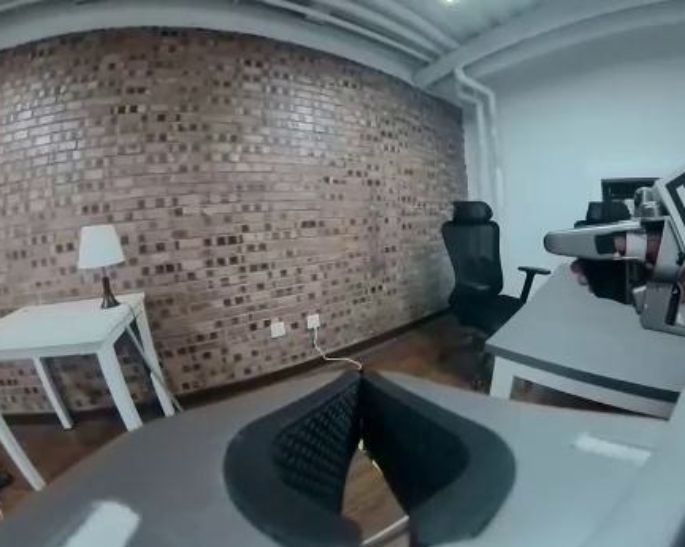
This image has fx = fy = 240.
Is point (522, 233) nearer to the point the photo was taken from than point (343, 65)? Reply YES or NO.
NO
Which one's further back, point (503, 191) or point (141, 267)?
point (503, 191)
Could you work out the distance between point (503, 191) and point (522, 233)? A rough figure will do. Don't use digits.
forty-seven centimetres
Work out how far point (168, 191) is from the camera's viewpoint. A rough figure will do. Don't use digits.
one hundred eleven centimetres
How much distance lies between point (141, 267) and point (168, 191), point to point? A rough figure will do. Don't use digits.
forty-four centimetres
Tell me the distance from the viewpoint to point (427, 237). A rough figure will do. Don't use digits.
two hundred sixteen centimetres
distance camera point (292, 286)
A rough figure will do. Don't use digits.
one hundred fifty-seven centimetres
